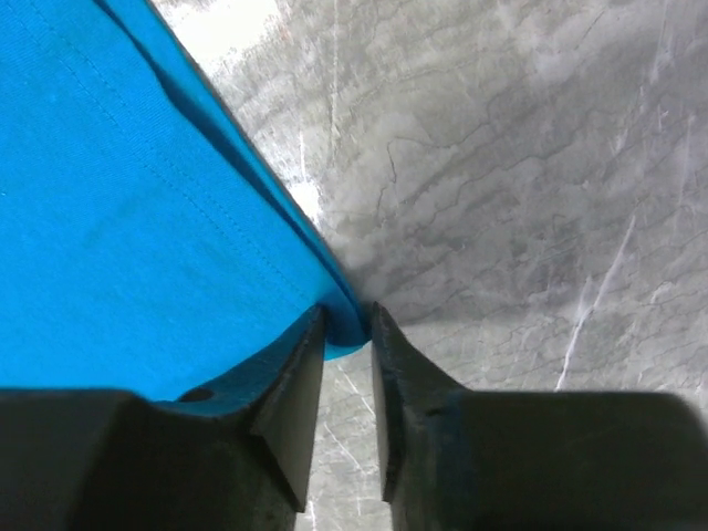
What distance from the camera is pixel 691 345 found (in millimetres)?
145

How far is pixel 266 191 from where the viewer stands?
0.13 m

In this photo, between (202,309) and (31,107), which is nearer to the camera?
(31,107)

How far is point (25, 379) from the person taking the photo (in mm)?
188

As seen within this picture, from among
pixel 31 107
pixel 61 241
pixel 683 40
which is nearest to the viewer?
pixel 683 40

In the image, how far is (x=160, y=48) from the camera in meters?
0.11

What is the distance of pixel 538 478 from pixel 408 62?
4.00 inches

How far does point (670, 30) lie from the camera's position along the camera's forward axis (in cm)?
9.9

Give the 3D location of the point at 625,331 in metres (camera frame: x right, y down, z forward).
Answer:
(0.088, 0.023, 0.144)

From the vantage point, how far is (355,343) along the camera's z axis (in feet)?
0.51

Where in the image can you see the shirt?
(133, 210)

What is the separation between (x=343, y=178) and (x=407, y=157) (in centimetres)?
1.9

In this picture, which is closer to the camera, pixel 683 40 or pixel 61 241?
pixel 683 40

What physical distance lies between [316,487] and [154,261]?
13.5 cm

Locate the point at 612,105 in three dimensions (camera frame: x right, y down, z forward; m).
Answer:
(0.063, -0.040, 0.109)

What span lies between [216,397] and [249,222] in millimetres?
71

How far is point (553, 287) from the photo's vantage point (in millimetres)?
138

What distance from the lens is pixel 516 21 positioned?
0.10 m
